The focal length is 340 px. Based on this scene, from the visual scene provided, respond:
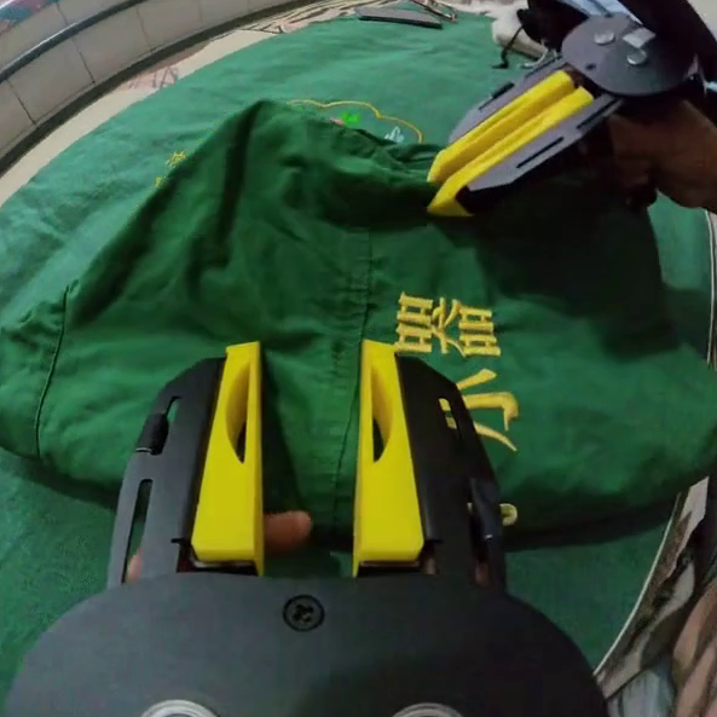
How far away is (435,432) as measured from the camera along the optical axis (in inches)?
3.51

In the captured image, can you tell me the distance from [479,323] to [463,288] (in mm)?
17

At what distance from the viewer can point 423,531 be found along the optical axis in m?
0.068

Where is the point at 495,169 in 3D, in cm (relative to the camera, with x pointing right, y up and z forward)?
(5.5, 7.2, 11.6)

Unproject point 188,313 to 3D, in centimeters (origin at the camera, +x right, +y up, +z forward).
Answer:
(-6.9, 1.8, 12.6)

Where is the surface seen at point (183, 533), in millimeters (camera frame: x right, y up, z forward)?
(-36, -37, 60)

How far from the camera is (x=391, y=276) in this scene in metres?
0.134

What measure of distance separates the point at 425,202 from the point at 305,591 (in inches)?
5.78

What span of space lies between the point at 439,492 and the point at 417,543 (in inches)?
0.54

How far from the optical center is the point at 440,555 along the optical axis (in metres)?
0.064

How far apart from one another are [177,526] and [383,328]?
95 millimetres

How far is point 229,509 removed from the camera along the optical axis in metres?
0.066

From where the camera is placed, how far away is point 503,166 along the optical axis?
113 millimetres

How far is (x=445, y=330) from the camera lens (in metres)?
0.126

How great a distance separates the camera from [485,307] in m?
0.132

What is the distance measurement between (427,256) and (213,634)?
14.1cm

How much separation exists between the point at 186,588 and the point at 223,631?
0.010m

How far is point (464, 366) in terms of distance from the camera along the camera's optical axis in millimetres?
120
